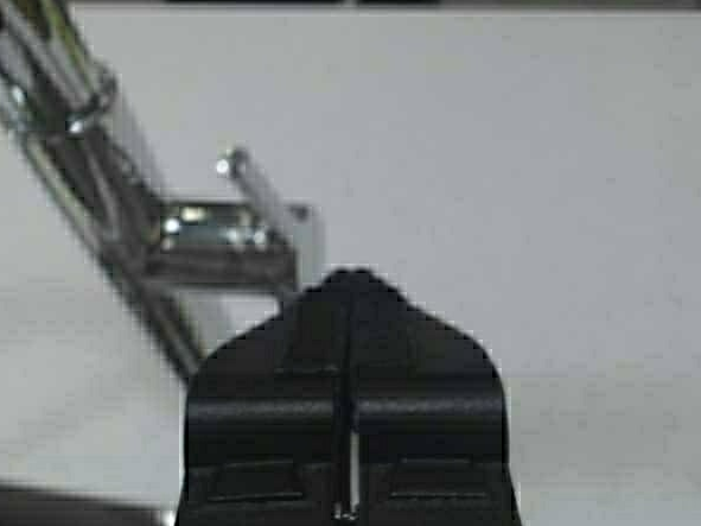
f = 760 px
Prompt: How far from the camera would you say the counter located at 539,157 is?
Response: approximately 55.0 cm

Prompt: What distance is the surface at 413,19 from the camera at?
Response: approximately 68.3 cm

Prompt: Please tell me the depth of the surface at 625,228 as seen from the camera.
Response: approximately 49.9 cm

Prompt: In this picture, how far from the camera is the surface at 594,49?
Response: approximately 61.8 cm

